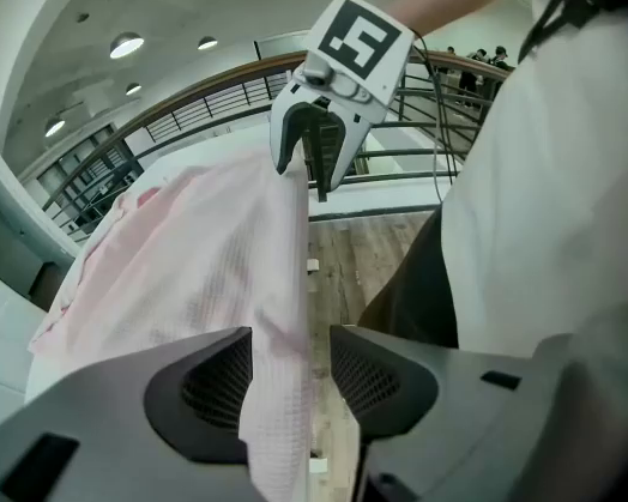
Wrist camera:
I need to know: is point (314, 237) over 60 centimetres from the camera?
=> Yep
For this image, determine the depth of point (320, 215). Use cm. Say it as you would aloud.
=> One hundred thirty-two centimetres
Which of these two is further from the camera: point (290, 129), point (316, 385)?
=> Point (316, 385)
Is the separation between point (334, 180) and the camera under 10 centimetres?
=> Nope
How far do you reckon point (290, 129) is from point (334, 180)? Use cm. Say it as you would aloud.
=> Eight centimetres
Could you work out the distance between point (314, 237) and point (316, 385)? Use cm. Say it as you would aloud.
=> Ninety centimetres
